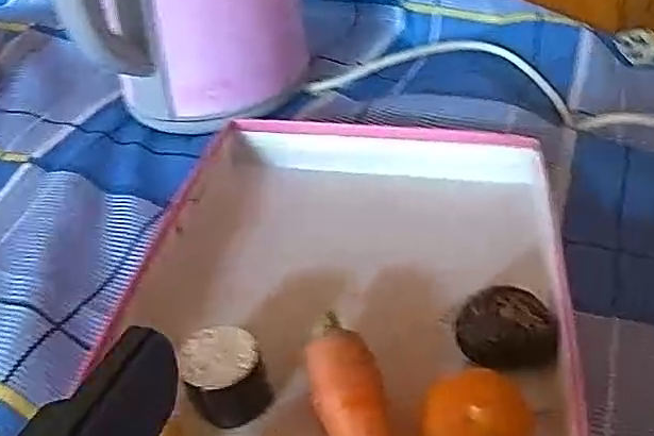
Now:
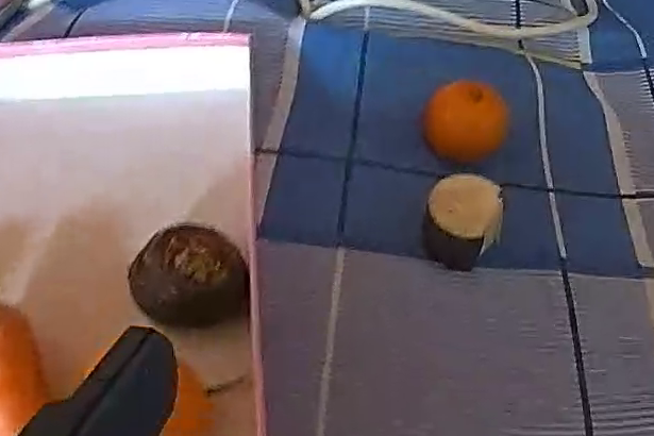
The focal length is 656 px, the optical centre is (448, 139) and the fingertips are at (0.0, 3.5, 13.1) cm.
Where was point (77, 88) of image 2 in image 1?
[381, 166]
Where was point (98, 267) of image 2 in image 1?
[418, 312]
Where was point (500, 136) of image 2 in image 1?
out of view
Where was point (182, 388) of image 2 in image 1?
[510, 413]
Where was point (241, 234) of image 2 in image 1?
[549, 298]
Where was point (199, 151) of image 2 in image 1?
[503, 229]
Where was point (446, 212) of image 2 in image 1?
out of view
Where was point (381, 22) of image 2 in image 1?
[632, 137]
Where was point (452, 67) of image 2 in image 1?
out of view
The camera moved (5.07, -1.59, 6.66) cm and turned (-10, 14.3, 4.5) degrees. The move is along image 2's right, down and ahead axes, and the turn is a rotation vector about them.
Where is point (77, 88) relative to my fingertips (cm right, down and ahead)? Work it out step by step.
In image 1: (381, 166)
Lens distortion: too large to triangulate
Depth ≈ 29.0 cm
Right of the camera ≈ -18.6 cm
Down from the camera ≈ -2.6 cm
Offset = (right, down, depth) − fingertips = (-18.6, -2.6, 29.0) − (0.0, 3.5, 13.1) = (-18.6, -6.1, 15.9) cm
Between the fingers? no
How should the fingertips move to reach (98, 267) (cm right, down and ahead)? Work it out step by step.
In image 1: (418, 312)
Lens distortion: too large to triangulate
Depth ≈ 22.4 cm
Right of the camera ≈ -13.5 cm
Down from the camera ≈ 4.9 cm
Offset = (right, down, depth) − fingertips = (-13.5, 4.9, 22.4) − (0.0, 3.5, 13.1) = (-13.5, 1.4, 9.3) cm
Between the fingers? no
